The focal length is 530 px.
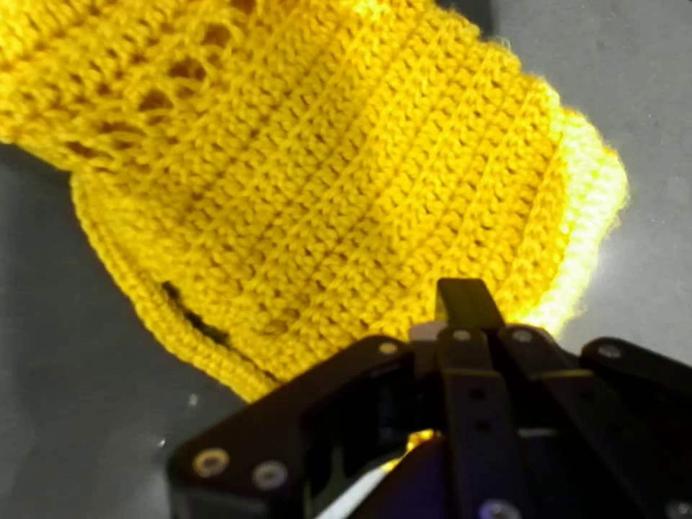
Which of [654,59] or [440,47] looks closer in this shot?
[440,47]

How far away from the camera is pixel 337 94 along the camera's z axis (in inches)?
8.06

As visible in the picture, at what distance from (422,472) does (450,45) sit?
174mm

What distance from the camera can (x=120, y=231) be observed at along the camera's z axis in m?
0.195

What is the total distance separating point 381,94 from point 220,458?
0.514ft

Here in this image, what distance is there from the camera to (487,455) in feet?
0.259

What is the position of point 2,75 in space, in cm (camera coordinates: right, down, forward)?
(-11.4, -6.2, 18.3)

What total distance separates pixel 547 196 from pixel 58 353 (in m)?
0.193

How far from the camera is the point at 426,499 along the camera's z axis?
0.264ft

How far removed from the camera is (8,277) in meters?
0.201

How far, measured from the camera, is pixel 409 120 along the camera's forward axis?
20.5cm

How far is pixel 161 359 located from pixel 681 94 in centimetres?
28.0

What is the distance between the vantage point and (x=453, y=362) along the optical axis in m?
0.113

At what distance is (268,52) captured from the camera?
0.202 metres

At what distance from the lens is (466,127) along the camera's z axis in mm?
205

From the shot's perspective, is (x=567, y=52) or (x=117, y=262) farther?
(x=567, y=52)

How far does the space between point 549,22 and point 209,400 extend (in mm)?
232

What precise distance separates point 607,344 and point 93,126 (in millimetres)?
176

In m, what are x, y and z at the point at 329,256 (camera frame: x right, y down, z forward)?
(-0.006, -0.001, 0.197)

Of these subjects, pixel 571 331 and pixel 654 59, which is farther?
pixel 654 59

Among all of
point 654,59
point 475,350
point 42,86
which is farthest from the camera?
point 654,59

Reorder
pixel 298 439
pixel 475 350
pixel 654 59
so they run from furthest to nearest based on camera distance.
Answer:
pixel 654 59 → pixel 475 350 → pixel 298 439

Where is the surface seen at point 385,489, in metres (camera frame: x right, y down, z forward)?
(0.006, 0.036, 0.084)
